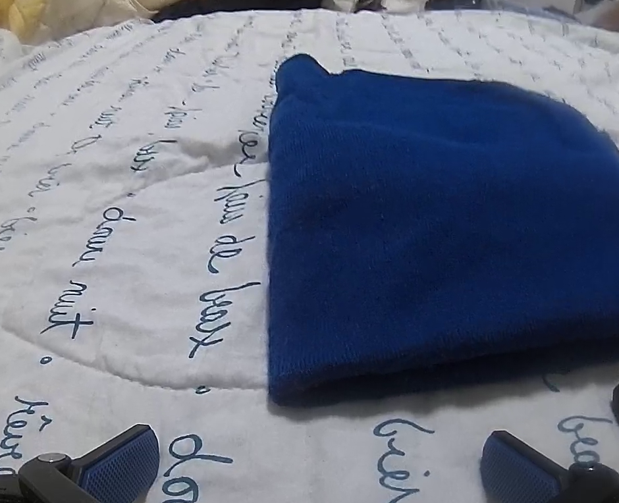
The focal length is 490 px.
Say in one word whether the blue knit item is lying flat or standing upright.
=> Flat
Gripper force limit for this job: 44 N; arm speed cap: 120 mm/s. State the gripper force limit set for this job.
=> 44 N
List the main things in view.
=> A blue knit fabric item, a white quilted cover with dark blue handwriting-style script, and parts of a gripper.
Could you estimate how far the folded royal-blue garment at pixel (x=434, y=227) is from the camera?
=> Estimated at 7.5 inches.
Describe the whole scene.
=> A blue knit item that looks like a beanie lies on a white quilted cover printed with cursive words. Two dark gripper fingers with blue textured pads reach in from the bottom of the view. Some blurry items are partly visible along the top edge.
Is the spot at (x=16, y=32) nearer the camera than the spot at (x=222, y=38) is? Write 1 for yes and 0 for no.
=> 0
